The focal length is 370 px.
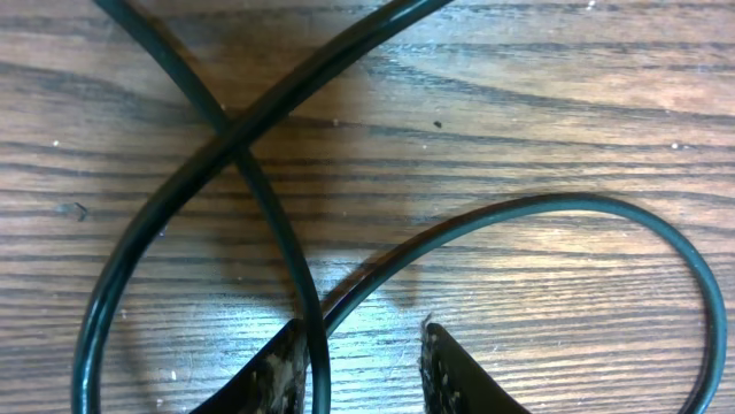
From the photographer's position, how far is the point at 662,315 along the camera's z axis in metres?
0.12

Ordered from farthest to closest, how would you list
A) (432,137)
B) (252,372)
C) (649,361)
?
(649,361)
(432,137)
(252,372)

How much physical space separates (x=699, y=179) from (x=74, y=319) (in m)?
0.17

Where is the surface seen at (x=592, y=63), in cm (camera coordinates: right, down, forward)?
(5.3, -3.4, 8.8)

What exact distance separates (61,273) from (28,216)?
1.5 centimetres

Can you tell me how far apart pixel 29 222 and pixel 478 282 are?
0.11m

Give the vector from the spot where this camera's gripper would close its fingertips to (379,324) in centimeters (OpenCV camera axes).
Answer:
(0.4, -0.1, 1.1)

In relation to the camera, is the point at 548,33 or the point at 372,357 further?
the point at 372,357

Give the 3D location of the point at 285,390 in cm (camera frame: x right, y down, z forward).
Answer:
(-1.6, 3.6, 7.4)

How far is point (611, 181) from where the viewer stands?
0.10 m

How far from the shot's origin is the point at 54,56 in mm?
71

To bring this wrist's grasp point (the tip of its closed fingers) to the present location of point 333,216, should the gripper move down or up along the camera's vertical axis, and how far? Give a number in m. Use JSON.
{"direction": "up", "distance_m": 0.032}

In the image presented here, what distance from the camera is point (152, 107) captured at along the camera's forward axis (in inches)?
3.03

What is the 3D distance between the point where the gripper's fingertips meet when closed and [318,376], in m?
0.02

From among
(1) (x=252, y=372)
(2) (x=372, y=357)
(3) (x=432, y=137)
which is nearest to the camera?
(1) (x=252, y=372)

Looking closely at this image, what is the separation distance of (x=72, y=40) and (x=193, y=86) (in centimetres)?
2.2

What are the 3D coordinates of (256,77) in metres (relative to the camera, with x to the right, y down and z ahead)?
(-0.023, -0.027, 0.078)

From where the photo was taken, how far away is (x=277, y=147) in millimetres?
84

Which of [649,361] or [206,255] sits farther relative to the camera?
[649,361]

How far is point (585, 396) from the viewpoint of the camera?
0.13 m

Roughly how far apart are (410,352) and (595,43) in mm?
95

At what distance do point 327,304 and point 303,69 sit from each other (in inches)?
2.34

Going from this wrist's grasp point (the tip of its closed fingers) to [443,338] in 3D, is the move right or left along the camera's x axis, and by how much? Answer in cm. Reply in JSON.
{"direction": "right", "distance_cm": 1.7}

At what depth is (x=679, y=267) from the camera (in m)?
0.12

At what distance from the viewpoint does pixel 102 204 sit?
8.2cm

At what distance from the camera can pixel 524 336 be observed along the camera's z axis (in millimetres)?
116
